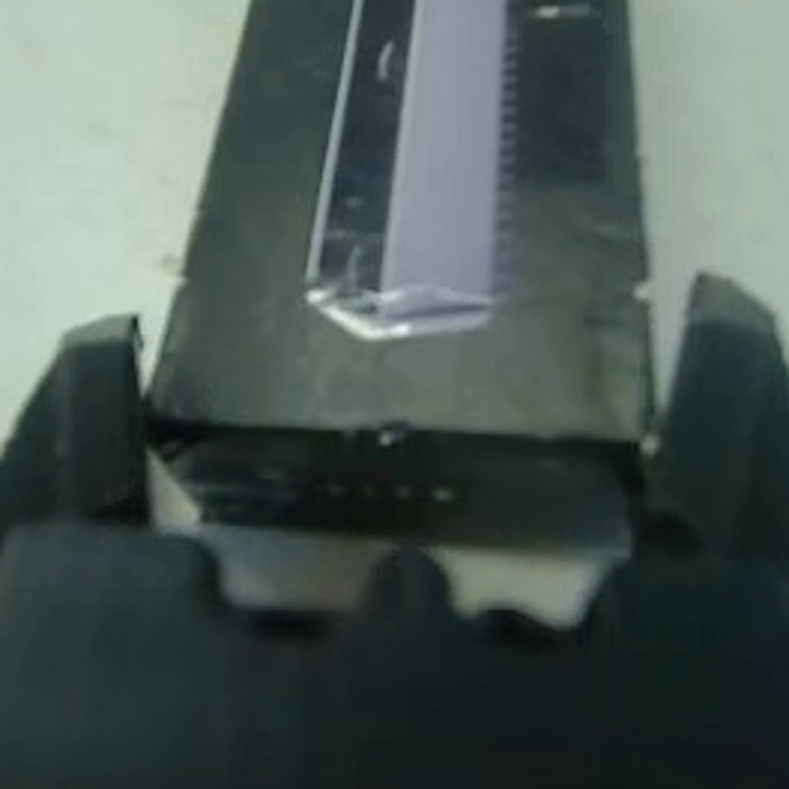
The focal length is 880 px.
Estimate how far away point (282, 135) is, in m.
0.111
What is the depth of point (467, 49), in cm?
11.5
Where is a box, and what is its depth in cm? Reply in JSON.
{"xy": [407, 345], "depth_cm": 9.3}
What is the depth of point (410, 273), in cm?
9.7
